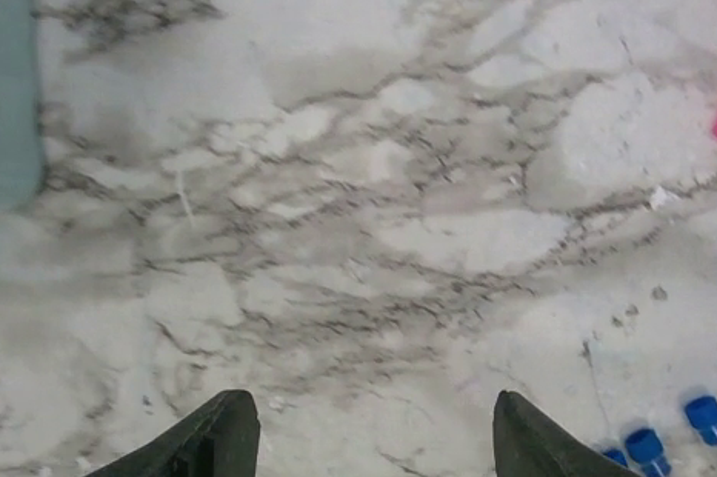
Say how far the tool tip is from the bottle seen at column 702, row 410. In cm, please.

About 16.2 centimeters from the bottle seen at column 702, row 410.

